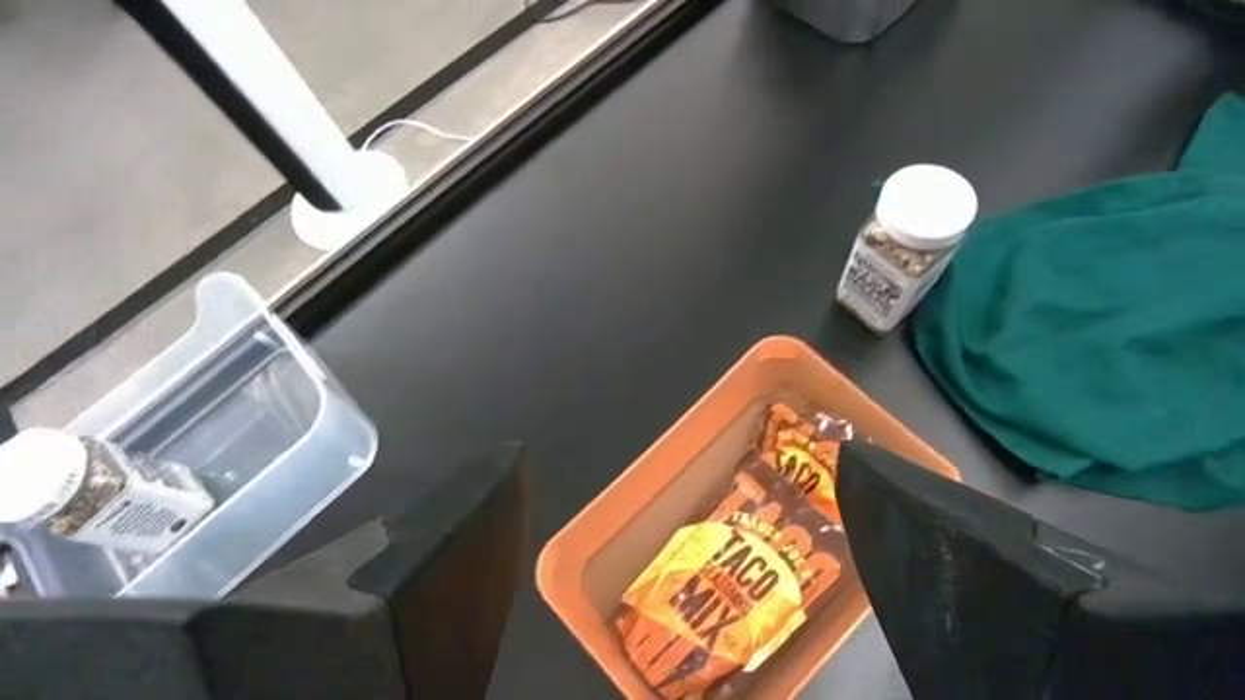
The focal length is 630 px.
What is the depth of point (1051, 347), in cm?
36.0
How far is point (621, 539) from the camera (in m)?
0.359
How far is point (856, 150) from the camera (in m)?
0.464
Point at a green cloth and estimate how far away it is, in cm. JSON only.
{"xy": [1078, 321], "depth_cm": 36.0}
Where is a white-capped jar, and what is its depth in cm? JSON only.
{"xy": [923, 216], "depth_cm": 31.6}
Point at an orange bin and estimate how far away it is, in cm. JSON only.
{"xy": [594, 557], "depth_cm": 35.6}
